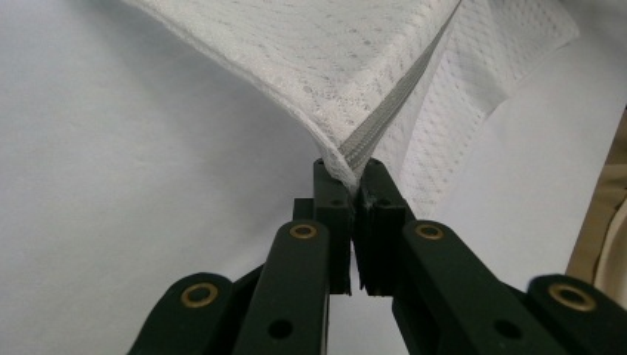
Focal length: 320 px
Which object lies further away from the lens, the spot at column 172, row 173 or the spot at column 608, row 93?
the spot at column 608, row 93
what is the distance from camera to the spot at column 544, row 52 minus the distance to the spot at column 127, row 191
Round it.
approximately 0.11 m
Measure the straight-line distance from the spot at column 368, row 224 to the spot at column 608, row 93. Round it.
approximately 0.27 m
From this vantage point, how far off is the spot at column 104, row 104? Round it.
approximately 0.11 m
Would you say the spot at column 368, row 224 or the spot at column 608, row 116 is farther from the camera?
the spot at column 608, row 116
